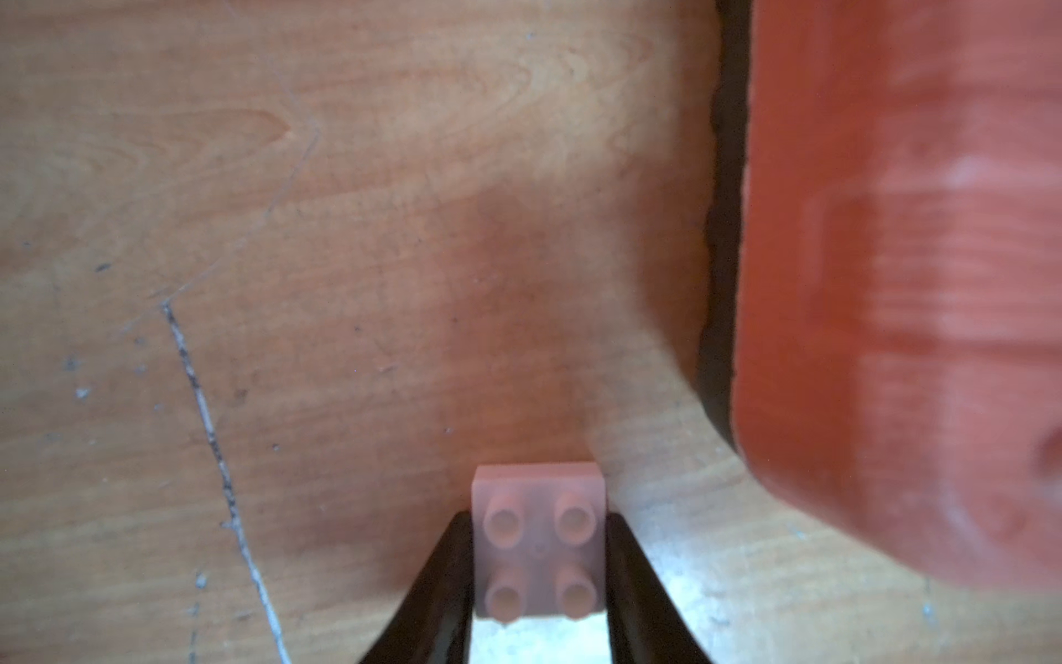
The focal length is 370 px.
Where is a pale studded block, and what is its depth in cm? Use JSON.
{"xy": [536, 503], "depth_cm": 8.5}
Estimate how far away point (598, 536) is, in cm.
8.4
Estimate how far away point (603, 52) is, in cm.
9.0
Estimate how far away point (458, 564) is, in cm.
7.8
